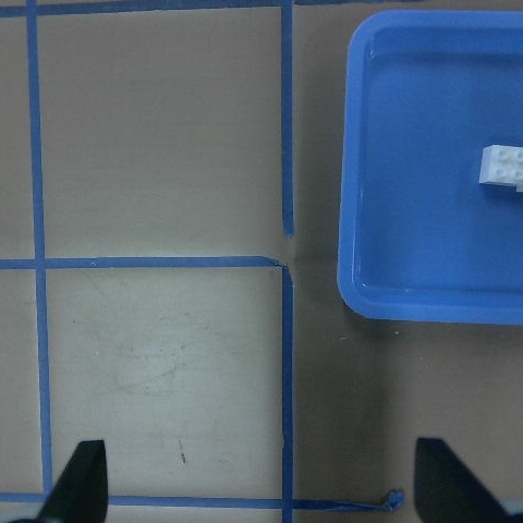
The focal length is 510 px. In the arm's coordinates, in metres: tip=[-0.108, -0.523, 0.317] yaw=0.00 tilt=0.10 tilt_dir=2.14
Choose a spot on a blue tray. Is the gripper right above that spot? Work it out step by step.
Blue tray: pixel (440, 247)
Where the gripper would land: (258, 313)
Gap right in the picture ~ 0.170 m
Gap up in the picture ~ 0.060 m
Picture right, in the arm's axes = (cos(yaw), sin(yaw)) = (cos(0.00), sin(0.00)) = (1.000, 0.000)
Picture up, in the arm's axes = (-sin(yaw), cos(yaw)) = (0.000, 1.000)
Move = gap right * picture right + gap up * picture up = 0.170 * (1.000, 0.000) + 0.060 * (0.000, 1.000) = (0.170, 0.060) m
New position = tip + move = (-0.108, -0.523) + (0.170, 0.060) = (0.062, -0.463) m
Distance to move = sqrt(0.170**2 + 0.060**2) = 0.180 m
Lined up (within 0.02 m)? 0.180 >= 0.02, so no
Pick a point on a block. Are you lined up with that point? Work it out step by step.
Block: pixel (506, 163)
Where the gripper would land: (258, 313)
Gap right in the picture ~ 0.219 m
Gap up in the picture ~ 0.132 m
Picture right, in the arm's axes = (cos(yaw), sin(yaw)) = (cos(0.00), sin(0.00)) = (1.000, 0.000)
Picture up, in the arm's axes = (-sin(yaw), cos(yaw)) = (0.000, 1.000)
Move = gap right * picture right + gap up * picture up = 0.219 * (1.000, 0.000) + 0.132 * (0.000, 1.000) = (0.219, 0.132) m
New position = tip + move = (-0.108, -0.523) + (0.219, 0.132) = (0.111, -0.391) m
Distance to move = sqrt(0.219**2 + 0.132**2) = 0.256 m
Lined up (within 0.02 m)? 0.256 >= 0.02, so no
